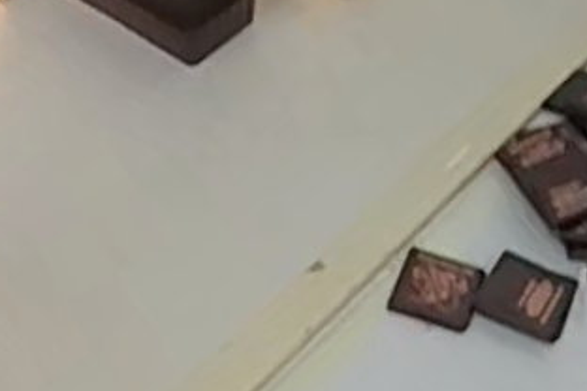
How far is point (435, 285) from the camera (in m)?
0.471
